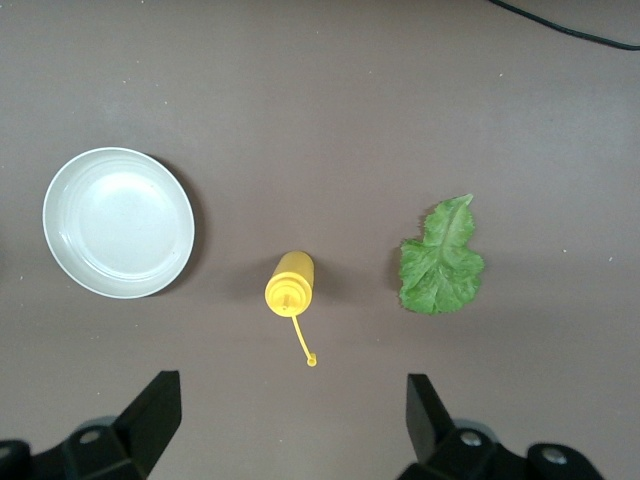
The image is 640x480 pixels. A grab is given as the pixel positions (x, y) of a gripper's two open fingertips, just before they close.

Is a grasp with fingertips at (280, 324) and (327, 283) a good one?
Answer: Yes

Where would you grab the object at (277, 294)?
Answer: [[262, 315], [321, 267]]

